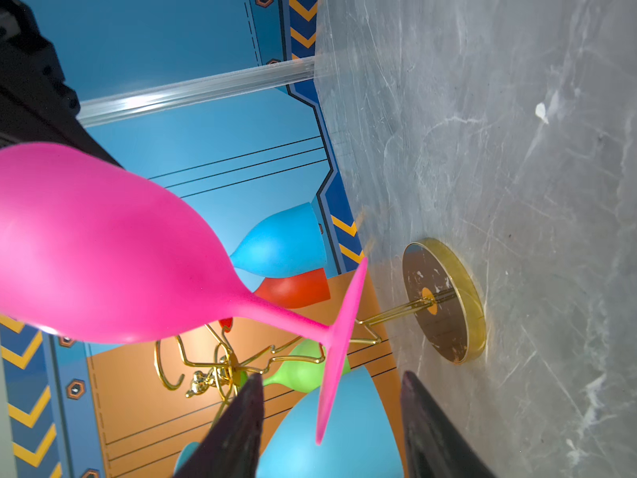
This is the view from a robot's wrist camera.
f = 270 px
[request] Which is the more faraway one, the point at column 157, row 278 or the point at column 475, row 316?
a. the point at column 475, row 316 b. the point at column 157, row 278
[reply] a
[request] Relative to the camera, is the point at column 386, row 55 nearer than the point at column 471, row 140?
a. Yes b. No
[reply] b
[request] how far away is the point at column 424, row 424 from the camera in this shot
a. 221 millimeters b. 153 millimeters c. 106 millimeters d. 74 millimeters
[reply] d
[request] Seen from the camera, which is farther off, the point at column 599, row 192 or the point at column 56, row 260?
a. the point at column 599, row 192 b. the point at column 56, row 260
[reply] a
